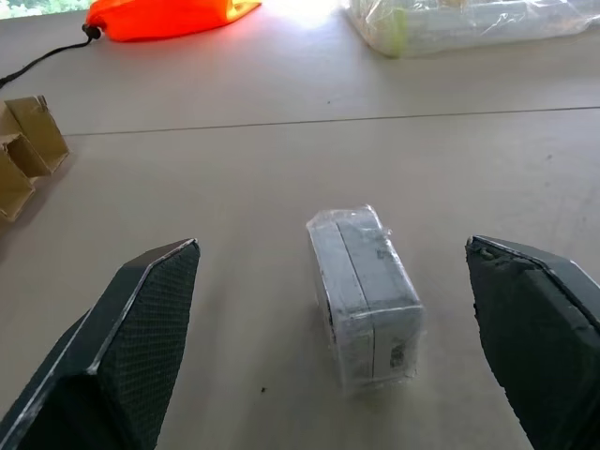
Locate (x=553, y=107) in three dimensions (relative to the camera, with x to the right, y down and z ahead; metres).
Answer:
(0.152, -0.070, 0.217)

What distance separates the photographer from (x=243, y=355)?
0.412 feet

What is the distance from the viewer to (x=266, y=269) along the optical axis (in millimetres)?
152

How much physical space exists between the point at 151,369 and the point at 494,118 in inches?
8.93

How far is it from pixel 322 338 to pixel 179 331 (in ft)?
0.185

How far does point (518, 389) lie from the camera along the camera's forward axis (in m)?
0.074

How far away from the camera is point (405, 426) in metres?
0.102

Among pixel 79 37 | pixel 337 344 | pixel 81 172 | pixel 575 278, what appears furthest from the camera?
pixel 79 37

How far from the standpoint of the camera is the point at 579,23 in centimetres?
26.2

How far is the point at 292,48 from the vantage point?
1.164ft

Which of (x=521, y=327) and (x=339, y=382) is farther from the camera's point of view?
(x=339, y=382)

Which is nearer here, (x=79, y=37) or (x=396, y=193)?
(x=396, y=193)

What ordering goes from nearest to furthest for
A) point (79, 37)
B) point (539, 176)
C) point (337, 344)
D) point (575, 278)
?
point (575, 278), point (337, 344), point (539, 176), point (79, 37)

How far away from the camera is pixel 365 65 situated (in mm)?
296

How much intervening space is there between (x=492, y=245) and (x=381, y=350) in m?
0.040

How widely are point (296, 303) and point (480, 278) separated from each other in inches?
2.66

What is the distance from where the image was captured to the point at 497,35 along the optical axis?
257mm

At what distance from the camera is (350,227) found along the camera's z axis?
4.81 inches

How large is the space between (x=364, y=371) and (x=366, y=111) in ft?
0.611

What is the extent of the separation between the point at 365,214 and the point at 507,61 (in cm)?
22.4

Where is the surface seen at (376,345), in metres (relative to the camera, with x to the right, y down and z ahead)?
(0.022, 0.032, 0.099)

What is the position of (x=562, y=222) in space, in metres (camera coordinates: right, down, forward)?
(0.109, -0.001, 0.150)

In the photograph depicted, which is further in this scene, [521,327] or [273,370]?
[273,370]
